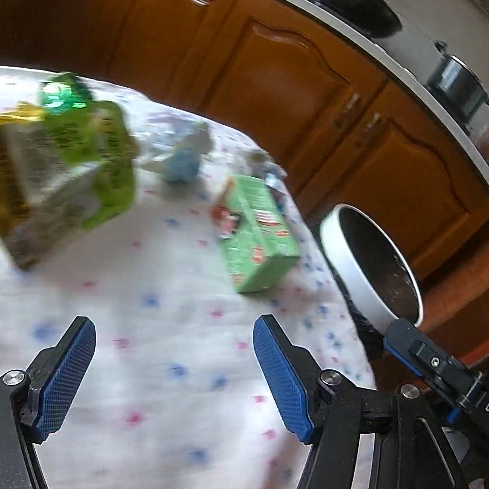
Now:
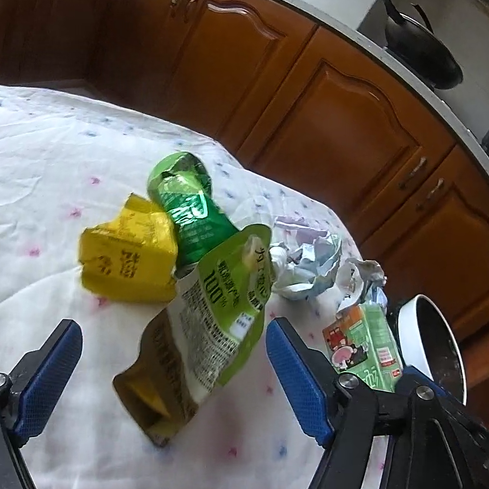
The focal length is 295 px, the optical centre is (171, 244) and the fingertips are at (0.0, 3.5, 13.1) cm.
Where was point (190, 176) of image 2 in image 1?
[65, 84]
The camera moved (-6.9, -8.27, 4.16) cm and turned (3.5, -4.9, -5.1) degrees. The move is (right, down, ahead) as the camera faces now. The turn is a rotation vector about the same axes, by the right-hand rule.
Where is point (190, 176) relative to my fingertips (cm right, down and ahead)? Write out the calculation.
Match in image 1: (65, 84)
Lens distortion: too large to triangulate
Depth ≈ 17.4 cm
Right of the camera = (x − centre x) × depth / focal length = (190 − 171) × 17.4 / 295 = 1.1 cm
Down from the camera = (y − centre y) × depth / focal length = (176 − 244) × 17.4 / 295 = -4.0 cm
From the fingertips = (right, down, depth) − fingertips = (1.1, -4.0, 17.4) − (0.0, 3.5, 13.1) = (1.1, -7.5, 4.3) cm
Is that point where the fingertips would close? no
